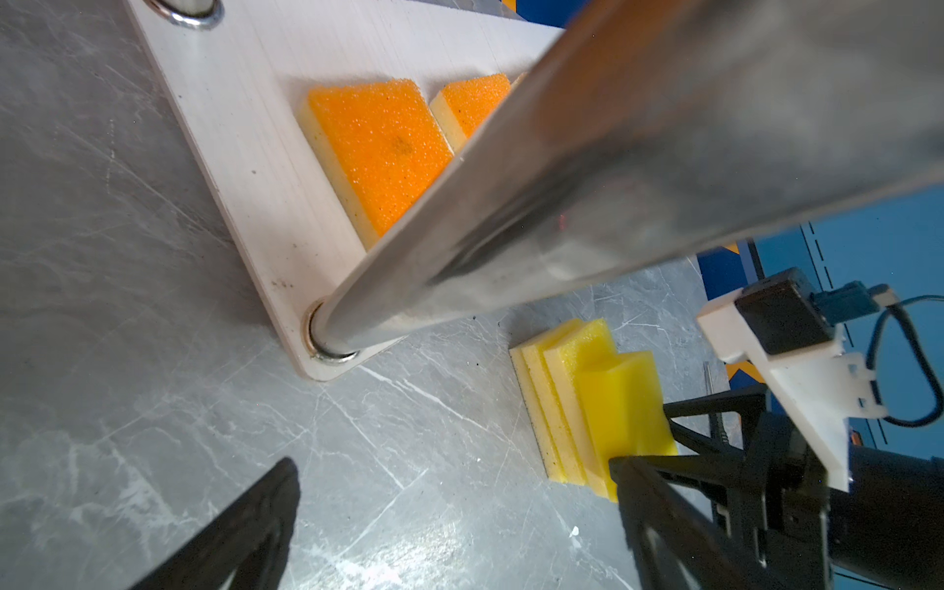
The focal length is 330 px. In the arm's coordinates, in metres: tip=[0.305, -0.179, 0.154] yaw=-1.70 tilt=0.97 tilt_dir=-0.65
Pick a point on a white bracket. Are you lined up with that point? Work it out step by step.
White bracket: pixel (797, 367)
Spot straight below the gripper: (326, 442)
Error right in the image ≈ 0.177 m
Error up in the image ≈ 0.036 m
Image right, in the arm's axes = (cos(yaw), sin(yaw)) = (cos(-1.70), sin(-1.70)) = (-0.129, -0.992)
Image up, in the arm's axes = (-sin(yaw), cos(yaw)) = (0.992, -0.129)
Move = error right × image right + error up × image up = 0.177 × (-0.129, -0.992) + 0.036 × (0.992, -0.129) = (0.013, -0.180) m
Target = tip + move = (0.305, -0.179) + (0.013, -0.180) = (0.318, -0.359) m
Distance to move = √(0.013² + (-0.180)²) = 0.180 m
Lined up (within 0.02 m)? 0.180 ≥ 0.02, so no
